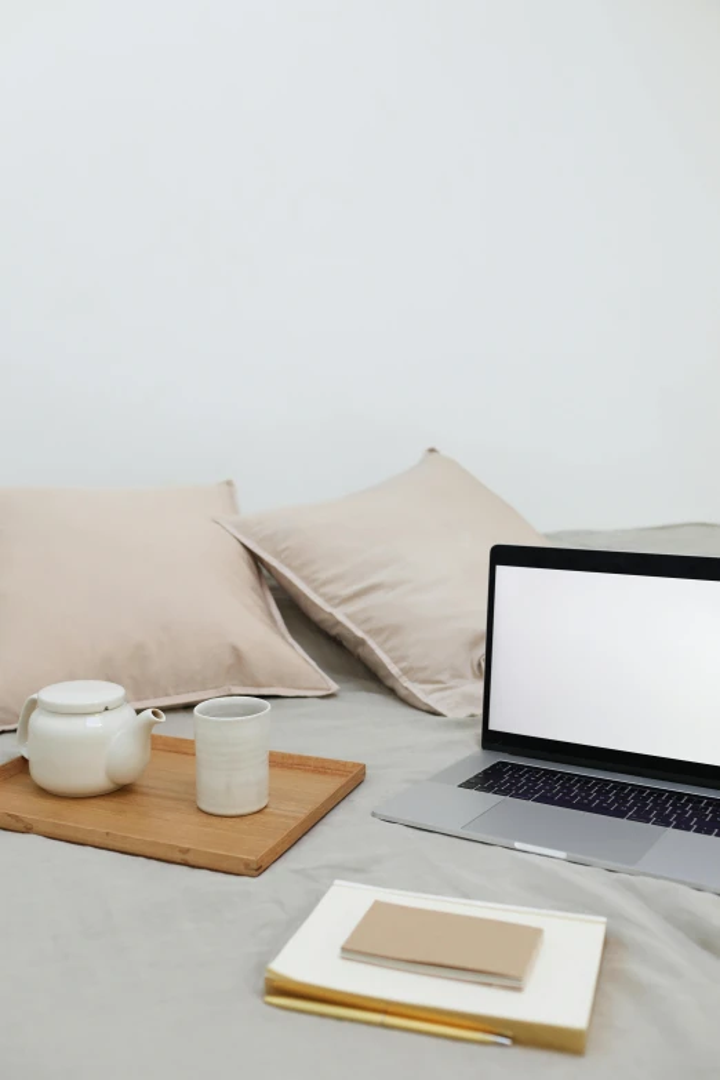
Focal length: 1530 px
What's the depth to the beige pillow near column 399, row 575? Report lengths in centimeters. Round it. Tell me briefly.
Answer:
The beige pillow near column 399, row 575 lies at roughly 176 centimeters from the camera.
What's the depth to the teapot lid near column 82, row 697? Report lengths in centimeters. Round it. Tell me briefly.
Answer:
The teapot lid near column 82, row 697 lies at roughly 128 centimeters from the camera.
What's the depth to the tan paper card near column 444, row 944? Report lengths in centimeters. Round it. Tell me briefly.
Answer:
The tan paper card near column 444, row 944 lies at roughly 102 centimeters from the camera.
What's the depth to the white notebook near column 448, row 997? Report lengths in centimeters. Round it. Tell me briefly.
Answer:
The white notebook near column 448, row 997 lies at roughly 99 centimeters from the camera.
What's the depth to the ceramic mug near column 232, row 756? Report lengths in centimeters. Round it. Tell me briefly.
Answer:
The ceramic mug near column 232, row 756 lies at roughly 124 centimeters from the camera.
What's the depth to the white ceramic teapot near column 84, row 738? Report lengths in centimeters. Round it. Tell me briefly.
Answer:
The white ceramic teapot near column 84, row 738 lies at roughly 127 centimeters from the camera.
